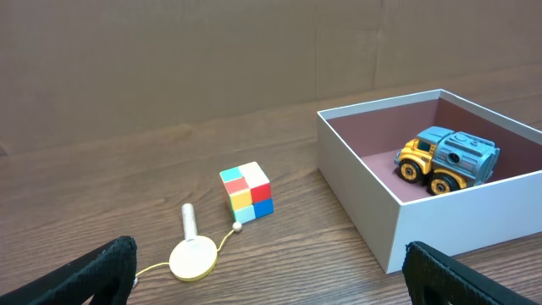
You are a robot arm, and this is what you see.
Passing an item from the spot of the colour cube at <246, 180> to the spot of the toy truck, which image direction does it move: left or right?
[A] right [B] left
[A]
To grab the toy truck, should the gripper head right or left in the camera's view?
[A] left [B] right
[B]
